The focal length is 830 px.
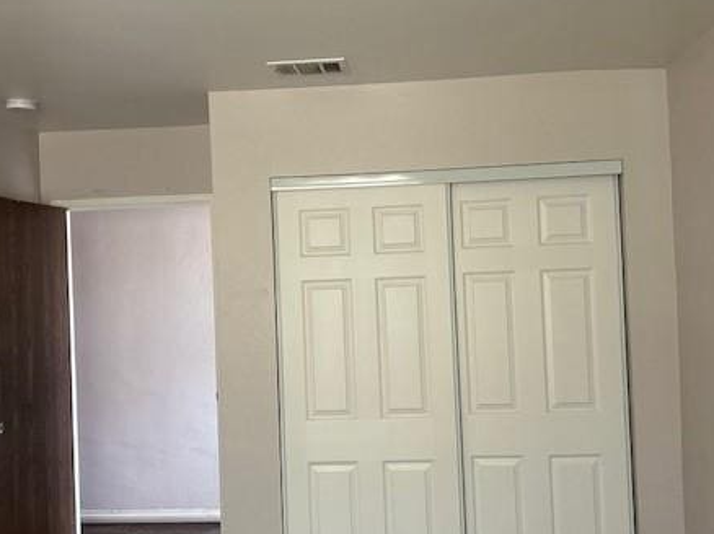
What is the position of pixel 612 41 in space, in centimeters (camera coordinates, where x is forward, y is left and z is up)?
(293, -90, 80)

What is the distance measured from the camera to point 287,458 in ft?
11.5

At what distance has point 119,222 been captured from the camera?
5.72 m

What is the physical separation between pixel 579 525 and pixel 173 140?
2.66 m

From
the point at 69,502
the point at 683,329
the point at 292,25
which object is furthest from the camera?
the point at 69,502

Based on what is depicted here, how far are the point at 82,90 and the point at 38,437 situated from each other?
5.49 feet

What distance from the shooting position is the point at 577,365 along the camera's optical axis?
11.1 feet

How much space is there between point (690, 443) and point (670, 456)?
141 mm

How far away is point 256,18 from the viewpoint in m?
2.54

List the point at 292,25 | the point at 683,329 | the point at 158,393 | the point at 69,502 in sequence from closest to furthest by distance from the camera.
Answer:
the point at 292,25, the point at 683,329, the point at 69,502, the point at 158,393

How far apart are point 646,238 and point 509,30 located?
1120mm

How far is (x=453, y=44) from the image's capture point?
2890 millimetres

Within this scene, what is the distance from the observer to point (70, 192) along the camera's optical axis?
429 centimetres

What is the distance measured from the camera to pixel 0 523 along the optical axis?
3.58m

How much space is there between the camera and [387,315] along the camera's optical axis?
3.47 metres

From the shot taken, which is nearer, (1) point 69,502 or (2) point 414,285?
(2) point 414,285

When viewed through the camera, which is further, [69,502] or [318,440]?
[69,502]

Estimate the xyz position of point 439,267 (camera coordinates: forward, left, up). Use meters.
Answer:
(3.44, -0.34, 0.00)

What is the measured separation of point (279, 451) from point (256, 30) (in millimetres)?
1738

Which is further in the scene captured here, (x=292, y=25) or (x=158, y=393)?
(x=158, y=393)

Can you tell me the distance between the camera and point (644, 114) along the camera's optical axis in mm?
3352

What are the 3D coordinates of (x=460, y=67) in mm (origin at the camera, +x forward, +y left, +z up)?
(3216, -402, 775)

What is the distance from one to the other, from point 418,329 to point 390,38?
1240 mm
